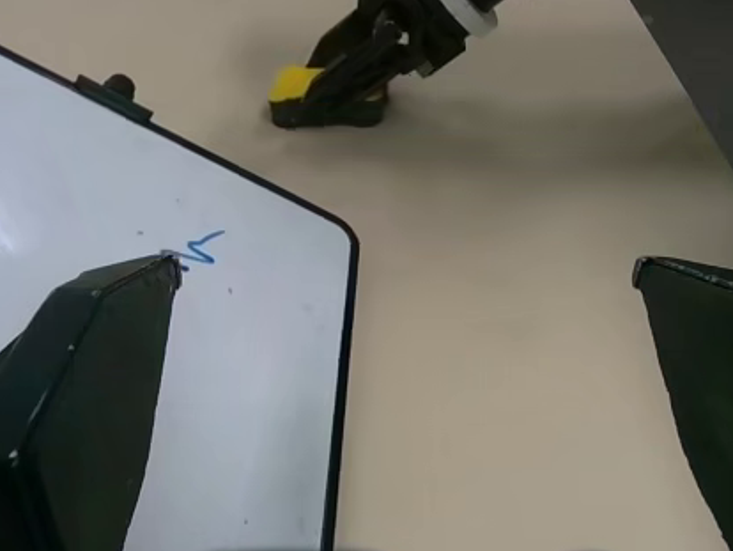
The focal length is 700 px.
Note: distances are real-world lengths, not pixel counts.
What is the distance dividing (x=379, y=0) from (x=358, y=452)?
22.9 cm

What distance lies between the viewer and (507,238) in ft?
1.123

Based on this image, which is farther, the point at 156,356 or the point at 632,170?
the point at 632,170

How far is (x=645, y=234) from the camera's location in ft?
1.113

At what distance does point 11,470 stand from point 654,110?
0.407 metres

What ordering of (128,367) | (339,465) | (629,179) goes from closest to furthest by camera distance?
1. (128,367)
2. (339,465)
3. (629,179)

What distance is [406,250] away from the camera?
34.2cm

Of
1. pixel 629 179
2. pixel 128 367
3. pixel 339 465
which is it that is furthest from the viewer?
pixel 629 179

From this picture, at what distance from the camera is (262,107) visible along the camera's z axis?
43.8cm

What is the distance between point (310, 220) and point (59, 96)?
0.412 feet

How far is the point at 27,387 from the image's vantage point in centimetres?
6.4

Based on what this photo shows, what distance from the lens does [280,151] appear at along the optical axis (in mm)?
405

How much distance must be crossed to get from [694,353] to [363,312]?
232mm

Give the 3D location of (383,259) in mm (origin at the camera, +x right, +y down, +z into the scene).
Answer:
(8, -8, 339)

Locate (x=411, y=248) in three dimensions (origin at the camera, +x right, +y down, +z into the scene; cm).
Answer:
(2.2, -1.3, 34.3)

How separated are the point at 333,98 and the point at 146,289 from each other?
31.9 centimetres

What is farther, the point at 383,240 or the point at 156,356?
the point at 383,240

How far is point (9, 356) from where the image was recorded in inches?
2.66

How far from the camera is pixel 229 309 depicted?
0.905ft

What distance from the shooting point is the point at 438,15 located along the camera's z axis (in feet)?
1.128

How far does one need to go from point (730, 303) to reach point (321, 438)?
0.203 meters

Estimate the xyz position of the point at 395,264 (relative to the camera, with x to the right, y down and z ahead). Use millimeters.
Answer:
(14, -6, 336)

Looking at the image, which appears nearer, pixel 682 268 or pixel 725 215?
pixel 682 268
